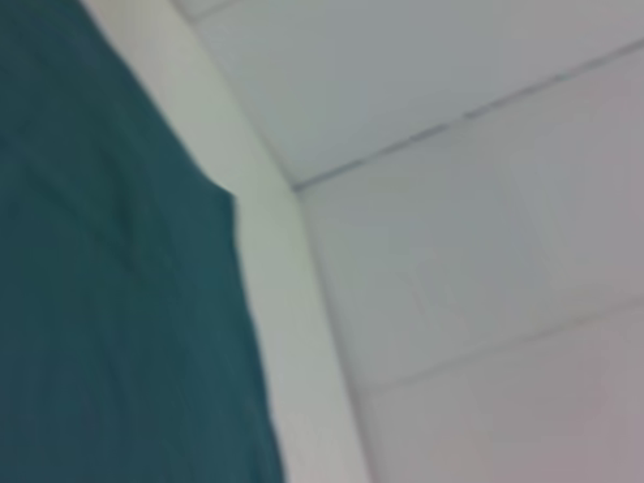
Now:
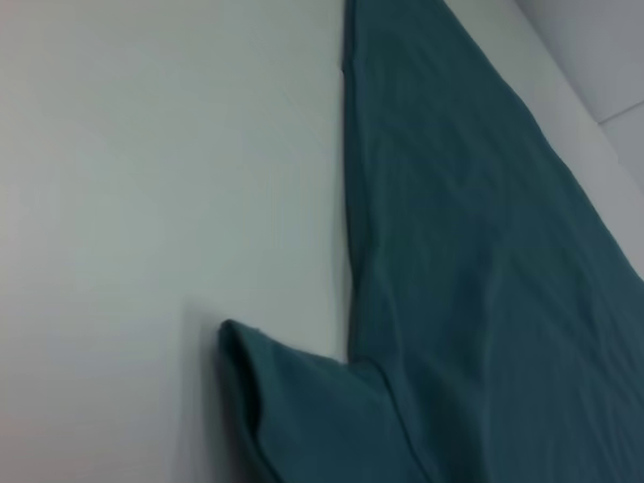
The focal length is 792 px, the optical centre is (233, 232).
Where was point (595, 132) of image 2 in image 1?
[184, 30]
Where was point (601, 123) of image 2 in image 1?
[191, 20]
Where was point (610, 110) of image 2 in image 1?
[200, 9]
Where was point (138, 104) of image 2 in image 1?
out of view
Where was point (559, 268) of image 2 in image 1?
[96, 172]
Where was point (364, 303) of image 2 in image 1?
out of view
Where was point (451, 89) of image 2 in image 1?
out of view
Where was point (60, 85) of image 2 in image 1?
out of view
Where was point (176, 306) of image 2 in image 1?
out of view
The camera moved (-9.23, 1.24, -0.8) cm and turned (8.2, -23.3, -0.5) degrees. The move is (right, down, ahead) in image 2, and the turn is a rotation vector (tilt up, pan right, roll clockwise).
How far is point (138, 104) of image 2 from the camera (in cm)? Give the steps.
Same point in image 1: out of view, so can't triangulate
Estimated depth ≈ 24.9 cm
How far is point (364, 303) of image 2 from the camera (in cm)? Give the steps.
Same point in image 1: out of view, so can't triangulate
Estimated depth ≈ 30.7 cm
